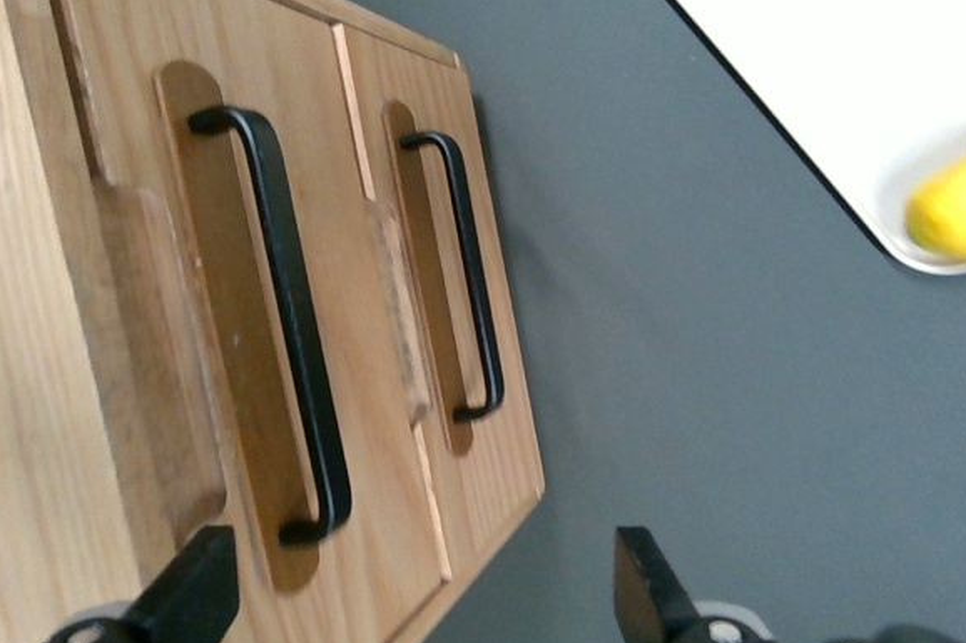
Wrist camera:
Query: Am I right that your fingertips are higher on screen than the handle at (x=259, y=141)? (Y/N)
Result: N.
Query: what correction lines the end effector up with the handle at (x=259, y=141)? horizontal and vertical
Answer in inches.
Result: 2.4 inches left and 4.2 inches up.
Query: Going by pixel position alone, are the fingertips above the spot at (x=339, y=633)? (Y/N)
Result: Y.
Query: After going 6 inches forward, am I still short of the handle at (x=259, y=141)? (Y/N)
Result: N.
